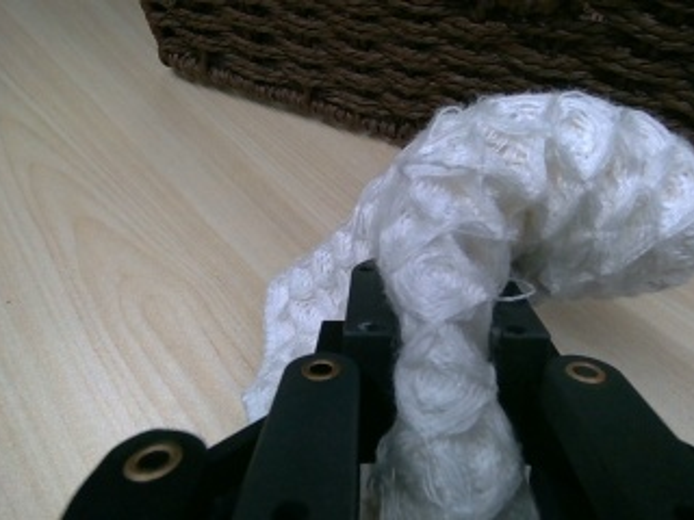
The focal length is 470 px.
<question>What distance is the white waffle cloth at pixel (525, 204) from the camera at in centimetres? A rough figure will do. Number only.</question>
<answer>8</answer>
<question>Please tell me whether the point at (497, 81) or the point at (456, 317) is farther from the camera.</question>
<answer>point at (497, 81)</answer>
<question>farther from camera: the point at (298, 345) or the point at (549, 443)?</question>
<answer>point at (298, 345)</answer>
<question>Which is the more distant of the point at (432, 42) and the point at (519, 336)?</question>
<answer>point at (432, 42)</answer>
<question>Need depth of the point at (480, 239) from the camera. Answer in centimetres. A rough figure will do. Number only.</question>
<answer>8</answer>
